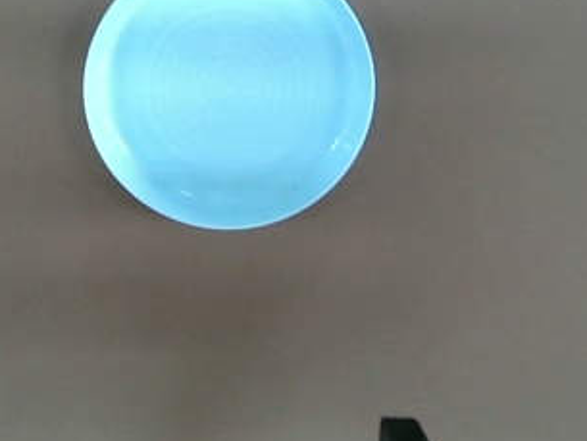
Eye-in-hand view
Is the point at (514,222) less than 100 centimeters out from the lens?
yep
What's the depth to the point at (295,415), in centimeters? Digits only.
59.7
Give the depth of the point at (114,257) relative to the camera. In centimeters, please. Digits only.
52.4
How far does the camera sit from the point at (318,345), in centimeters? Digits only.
57.3
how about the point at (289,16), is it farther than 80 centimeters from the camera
nope
